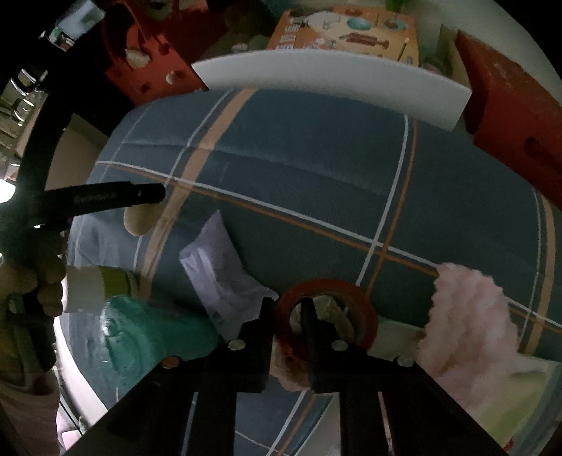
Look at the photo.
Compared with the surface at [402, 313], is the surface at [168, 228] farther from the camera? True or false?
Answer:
True
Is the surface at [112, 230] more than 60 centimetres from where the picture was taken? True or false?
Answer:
False
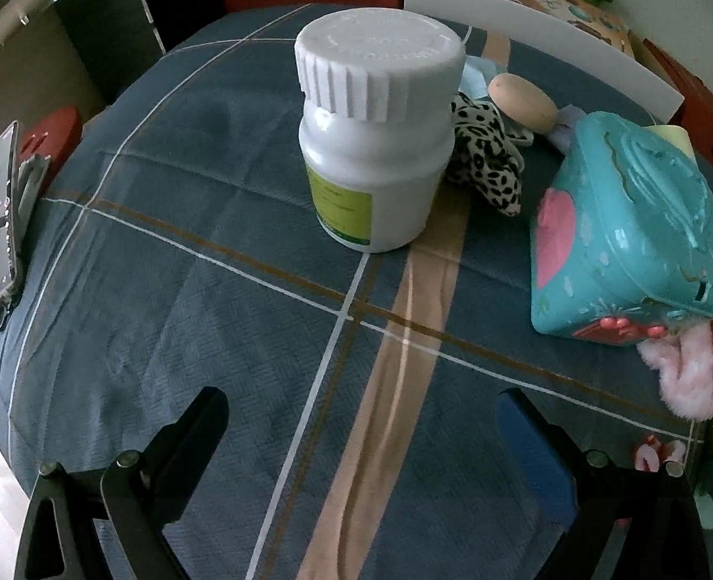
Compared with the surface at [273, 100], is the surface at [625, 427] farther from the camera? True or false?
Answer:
False
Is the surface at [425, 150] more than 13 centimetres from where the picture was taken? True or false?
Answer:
False
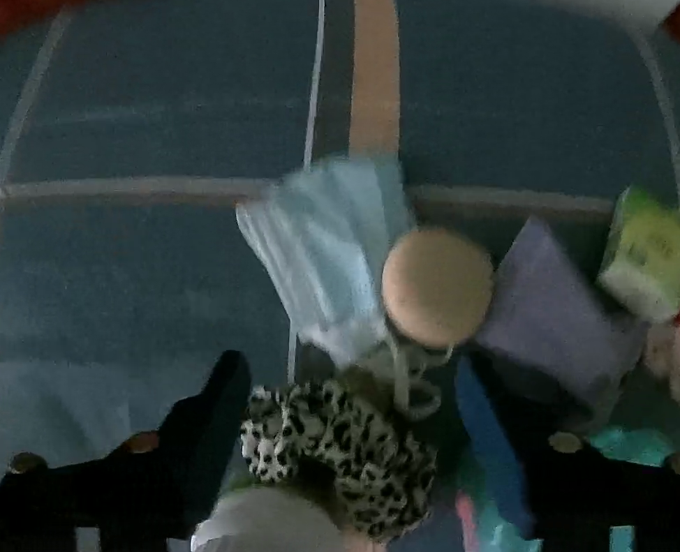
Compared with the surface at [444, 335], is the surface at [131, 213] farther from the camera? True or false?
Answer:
True
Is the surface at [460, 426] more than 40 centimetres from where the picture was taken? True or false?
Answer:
False
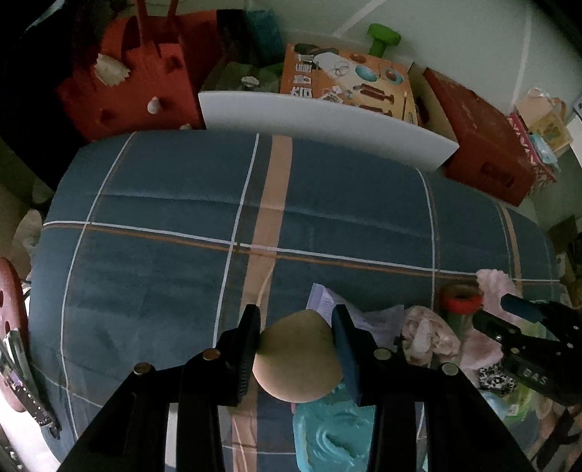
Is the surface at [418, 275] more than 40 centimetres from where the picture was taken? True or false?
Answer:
False
